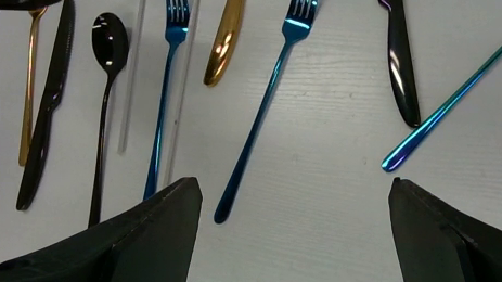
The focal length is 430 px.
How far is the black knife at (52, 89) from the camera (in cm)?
40.8
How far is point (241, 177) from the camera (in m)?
0.335
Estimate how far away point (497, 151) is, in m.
0.287
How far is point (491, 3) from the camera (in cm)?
30.7
